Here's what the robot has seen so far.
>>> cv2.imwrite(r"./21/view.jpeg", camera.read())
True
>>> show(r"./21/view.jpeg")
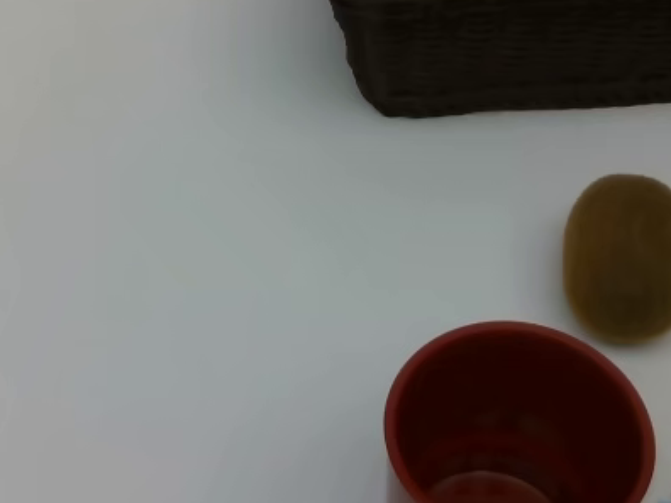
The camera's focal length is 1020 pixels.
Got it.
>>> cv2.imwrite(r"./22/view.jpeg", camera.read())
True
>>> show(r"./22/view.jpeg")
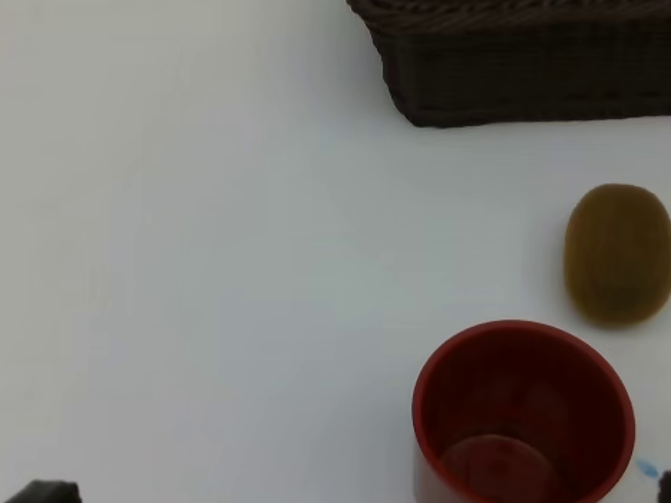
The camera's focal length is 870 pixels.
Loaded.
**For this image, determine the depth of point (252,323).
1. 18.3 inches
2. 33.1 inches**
1

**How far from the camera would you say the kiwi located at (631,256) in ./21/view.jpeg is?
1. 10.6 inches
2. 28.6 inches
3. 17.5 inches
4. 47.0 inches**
3

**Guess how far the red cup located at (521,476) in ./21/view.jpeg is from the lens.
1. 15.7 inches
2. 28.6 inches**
1

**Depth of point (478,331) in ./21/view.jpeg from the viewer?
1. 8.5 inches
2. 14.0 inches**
2

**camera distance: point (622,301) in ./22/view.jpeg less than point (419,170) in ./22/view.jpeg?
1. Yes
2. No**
1

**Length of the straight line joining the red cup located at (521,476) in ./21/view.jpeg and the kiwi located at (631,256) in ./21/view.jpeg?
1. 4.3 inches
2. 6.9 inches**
1

